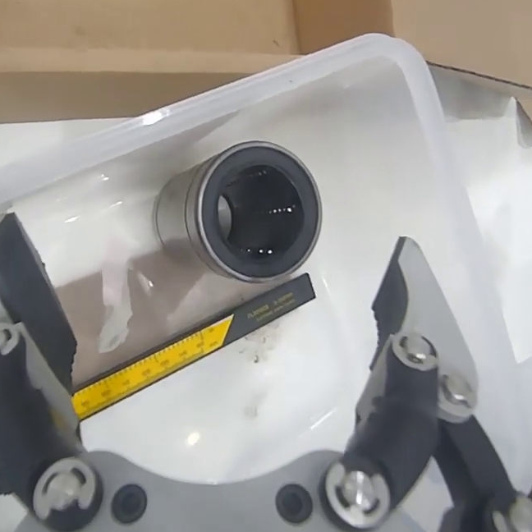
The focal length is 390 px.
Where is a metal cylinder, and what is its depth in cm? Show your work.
Position in the image: (199, 222)
Opposite edges: (210, 158), (272, 279)
Apparent span = √((272 - 210)² + (279 - 158)²) = 136 px
Real span ≈ 5.0 cm
Distance = focal length × real span / apparent span = 390 × 5.0 / 136 = 14.3 cm
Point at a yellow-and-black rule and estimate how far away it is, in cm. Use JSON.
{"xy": [228, 327], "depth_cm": 20.8}
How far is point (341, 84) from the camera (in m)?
0.131
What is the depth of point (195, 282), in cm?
20.7
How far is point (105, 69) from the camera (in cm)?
12.4
